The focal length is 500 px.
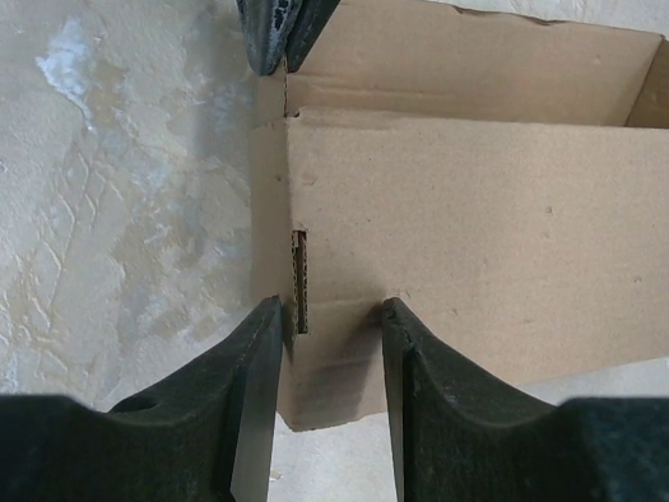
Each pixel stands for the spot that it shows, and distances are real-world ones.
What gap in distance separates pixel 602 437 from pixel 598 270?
0.534 ft

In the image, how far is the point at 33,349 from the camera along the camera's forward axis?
0.545 feet

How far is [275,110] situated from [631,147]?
0.410ft

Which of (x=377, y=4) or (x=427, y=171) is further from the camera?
(x=377, y=4)

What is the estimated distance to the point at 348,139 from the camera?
140 mm

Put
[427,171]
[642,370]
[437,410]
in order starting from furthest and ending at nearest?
[642,370]
[427,171]
[437,410]

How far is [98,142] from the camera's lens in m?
0.165

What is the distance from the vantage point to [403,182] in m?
0.147

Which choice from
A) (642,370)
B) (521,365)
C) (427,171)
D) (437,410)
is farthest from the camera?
(642,370)

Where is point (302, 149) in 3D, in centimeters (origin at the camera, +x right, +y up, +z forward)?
(-0.9, 2.8, 13.7)

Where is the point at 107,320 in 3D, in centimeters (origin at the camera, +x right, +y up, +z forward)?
(-7.9, -2.4, 17.3)

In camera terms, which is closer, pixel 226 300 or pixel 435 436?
pixel 435 436

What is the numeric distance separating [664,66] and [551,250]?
12.1 cm

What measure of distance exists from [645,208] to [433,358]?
13.2 cm

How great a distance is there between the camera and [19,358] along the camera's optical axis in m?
0.165

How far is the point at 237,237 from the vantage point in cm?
18.5

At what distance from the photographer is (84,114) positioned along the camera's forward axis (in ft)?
0.531

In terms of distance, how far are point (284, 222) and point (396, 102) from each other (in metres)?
0.079

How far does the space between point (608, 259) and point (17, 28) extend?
21.0cm

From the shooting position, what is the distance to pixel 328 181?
0.140 metres

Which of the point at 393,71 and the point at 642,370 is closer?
the point at 393,71

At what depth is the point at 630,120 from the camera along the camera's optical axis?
0.233m

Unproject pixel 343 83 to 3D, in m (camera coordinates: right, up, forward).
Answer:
(0.003, 0.061, 0.183)
